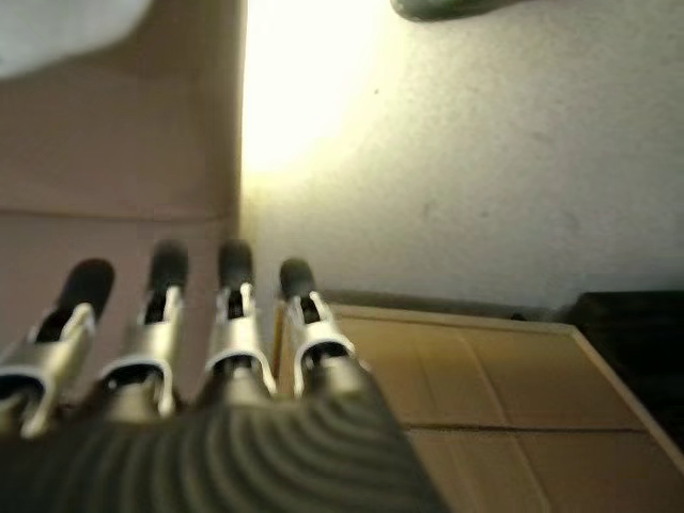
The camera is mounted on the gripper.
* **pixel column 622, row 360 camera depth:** 351 mm
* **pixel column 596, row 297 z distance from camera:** 399 mm
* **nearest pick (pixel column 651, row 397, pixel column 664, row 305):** pixel column 651, row 397
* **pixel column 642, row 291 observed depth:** 385 mm
